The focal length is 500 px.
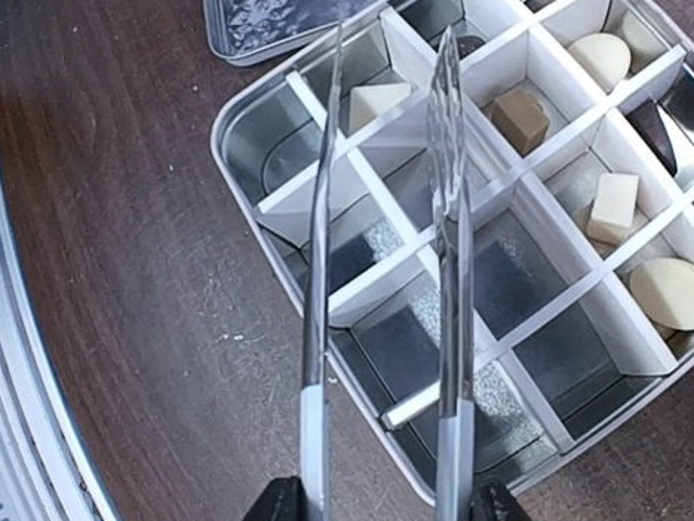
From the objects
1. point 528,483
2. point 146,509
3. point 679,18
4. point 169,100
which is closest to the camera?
point 528,483

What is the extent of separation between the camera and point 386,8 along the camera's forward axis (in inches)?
7.49

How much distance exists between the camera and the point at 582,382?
0.193m

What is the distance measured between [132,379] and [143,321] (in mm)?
33

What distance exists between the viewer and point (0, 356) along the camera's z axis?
28.3cm

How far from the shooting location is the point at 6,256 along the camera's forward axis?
29.5cm

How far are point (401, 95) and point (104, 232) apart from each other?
18.7 cm

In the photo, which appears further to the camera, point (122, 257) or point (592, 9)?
point (122, 257)

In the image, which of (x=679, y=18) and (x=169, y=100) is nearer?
(x=679, y=18)

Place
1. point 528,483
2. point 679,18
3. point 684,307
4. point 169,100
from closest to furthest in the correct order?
point 528,483, point 684,307, point 679,18, point 169,100

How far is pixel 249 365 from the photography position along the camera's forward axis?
23.7 centimetres

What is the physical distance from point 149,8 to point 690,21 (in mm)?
336

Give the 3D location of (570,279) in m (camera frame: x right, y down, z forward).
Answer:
(0.090, 0.009, 0.190)

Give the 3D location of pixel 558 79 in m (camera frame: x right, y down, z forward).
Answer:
(0.085, -0.072, 0.180)

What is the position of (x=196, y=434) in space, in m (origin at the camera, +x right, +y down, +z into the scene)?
(-0.077, 0.089, 0.239)

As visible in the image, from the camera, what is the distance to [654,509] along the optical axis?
17.8 centimetres

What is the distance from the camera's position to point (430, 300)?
0.705ft

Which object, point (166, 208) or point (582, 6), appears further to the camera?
point (166, 208)

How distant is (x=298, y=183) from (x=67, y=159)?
20.0 centimetres

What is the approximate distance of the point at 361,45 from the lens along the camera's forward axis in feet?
0.658

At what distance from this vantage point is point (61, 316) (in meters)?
0.274

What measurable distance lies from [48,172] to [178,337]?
0.516ft

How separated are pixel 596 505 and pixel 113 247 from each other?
282 millimetres
